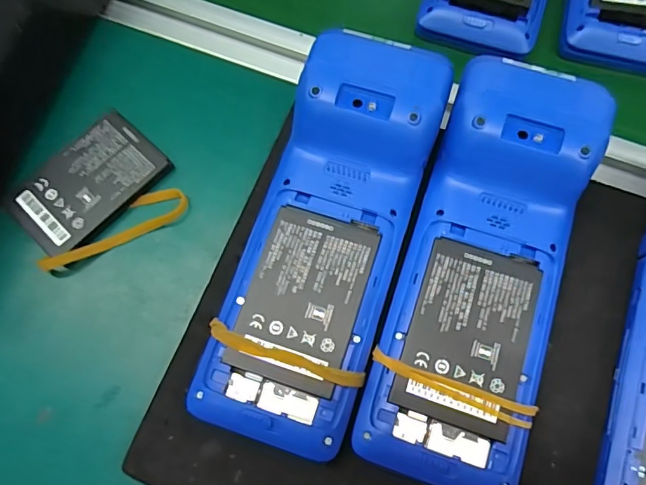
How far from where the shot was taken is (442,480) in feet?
0.767

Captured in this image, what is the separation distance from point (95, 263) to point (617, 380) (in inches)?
11.71

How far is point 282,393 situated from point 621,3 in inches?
13.08

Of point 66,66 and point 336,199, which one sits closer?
point 336,199

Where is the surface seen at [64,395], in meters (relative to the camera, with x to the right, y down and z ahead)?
(-0.140, 0.083, 0.273)

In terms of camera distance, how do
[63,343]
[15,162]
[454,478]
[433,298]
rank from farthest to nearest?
[15,162] → [63,343] → [433,298] → [454,478]

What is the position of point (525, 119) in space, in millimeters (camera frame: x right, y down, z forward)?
(103, -63, 257)

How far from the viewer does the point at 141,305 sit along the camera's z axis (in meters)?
0.296

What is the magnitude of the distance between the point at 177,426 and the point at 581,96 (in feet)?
0.894

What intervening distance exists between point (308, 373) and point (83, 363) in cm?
13.0

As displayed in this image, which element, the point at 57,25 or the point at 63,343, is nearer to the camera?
the point at 63,343

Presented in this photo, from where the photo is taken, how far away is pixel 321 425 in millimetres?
245

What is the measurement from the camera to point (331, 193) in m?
0.277

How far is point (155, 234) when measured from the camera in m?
0.306

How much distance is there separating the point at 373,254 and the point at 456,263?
0.044 m

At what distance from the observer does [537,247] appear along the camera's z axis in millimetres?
266

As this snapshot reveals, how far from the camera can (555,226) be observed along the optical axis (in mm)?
269

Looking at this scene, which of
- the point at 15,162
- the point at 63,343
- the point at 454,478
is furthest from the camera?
the point at 15,162

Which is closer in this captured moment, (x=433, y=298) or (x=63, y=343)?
(x=433, y=298)

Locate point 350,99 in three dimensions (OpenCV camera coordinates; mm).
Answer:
(15, -75, 266)

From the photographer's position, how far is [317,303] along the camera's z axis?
0.259 m

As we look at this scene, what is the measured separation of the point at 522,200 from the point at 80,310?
0.840ft

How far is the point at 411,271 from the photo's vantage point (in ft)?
0.881
